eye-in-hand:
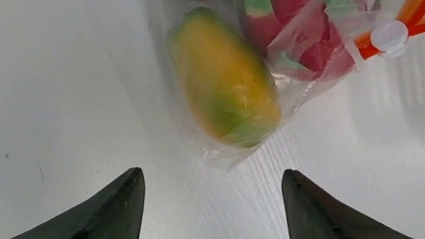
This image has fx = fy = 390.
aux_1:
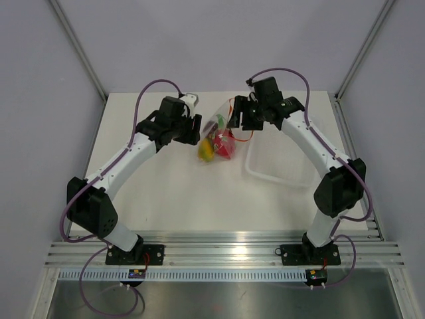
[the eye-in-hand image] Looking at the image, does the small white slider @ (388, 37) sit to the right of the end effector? Yes
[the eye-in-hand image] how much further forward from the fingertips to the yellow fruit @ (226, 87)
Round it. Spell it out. Eleven centimetres
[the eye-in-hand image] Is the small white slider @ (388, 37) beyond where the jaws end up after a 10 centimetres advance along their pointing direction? No
